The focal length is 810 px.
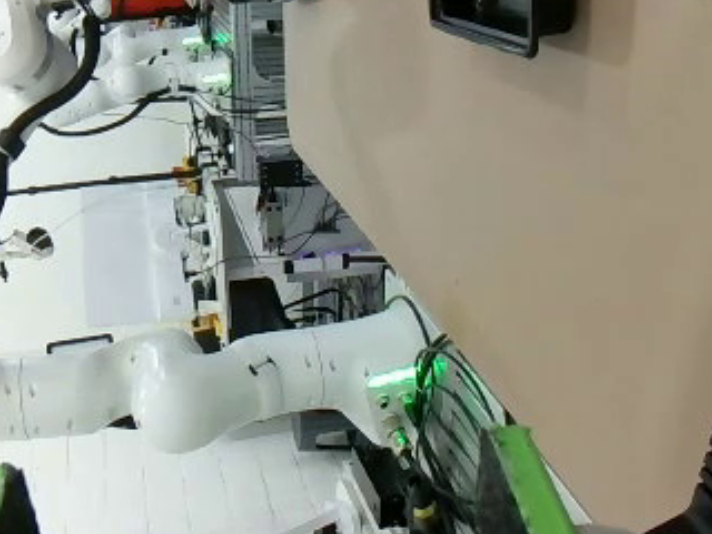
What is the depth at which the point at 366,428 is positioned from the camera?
107.3cm

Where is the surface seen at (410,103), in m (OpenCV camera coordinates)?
(0.044, -0.130, 0.633)

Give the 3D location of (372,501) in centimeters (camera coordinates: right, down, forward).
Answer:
(2.9, 36.4, 121.7)

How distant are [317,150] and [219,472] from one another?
314.9 cm

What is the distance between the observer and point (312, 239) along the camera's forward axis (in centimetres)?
341.6

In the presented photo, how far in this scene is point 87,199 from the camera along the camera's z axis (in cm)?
282.8

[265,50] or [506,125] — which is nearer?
[506,125]

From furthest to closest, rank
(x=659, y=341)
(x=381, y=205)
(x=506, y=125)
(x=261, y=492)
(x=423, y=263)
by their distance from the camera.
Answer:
(x=261, y=492) > (x=381, y=205) > (x=423, y=263) > (x=506, y=125) > (x=659, y=341)

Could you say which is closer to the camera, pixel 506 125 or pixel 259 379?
pixel 506 125

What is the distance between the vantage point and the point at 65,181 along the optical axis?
2942 millimetres

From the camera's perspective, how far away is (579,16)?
38.2 cm

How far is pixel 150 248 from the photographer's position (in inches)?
106.53

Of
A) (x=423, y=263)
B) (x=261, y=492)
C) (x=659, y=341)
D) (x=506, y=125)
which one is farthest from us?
(x=261, y=492)

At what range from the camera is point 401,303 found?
43.45 inches

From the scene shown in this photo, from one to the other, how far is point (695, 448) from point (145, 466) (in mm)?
3799

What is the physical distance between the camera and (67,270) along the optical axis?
2942 millimetres

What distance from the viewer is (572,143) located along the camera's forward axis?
407mm

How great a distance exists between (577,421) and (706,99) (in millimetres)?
203

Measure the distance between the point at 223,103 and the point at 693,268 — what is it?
2383 mm

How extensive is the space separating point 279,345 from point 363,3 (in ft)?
1.58

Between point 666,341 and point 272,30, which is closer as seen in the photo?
point 666,341

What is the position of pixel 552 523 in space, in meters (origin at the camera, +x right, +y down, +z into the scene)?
(0.029, 0.038, 0.112)

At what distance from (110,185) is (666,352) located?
8.892 feet
